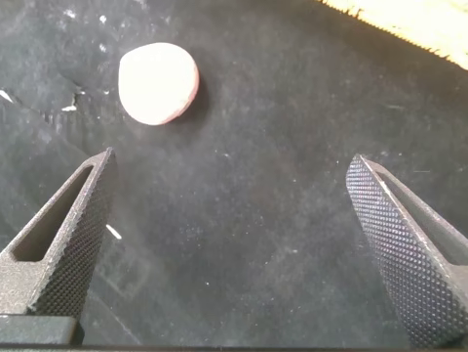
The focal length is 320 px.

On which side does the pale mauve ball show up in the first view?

Left.

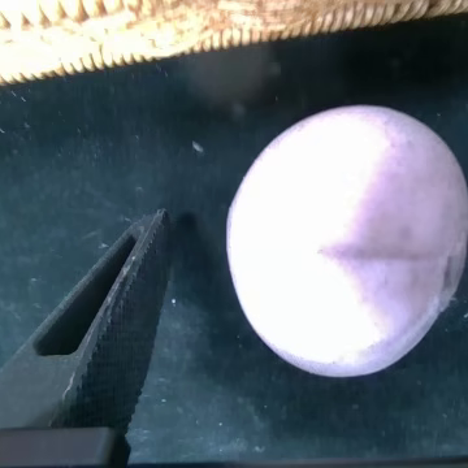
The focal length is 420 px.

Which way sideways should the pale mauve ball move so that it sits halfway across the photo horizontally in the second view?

Left.

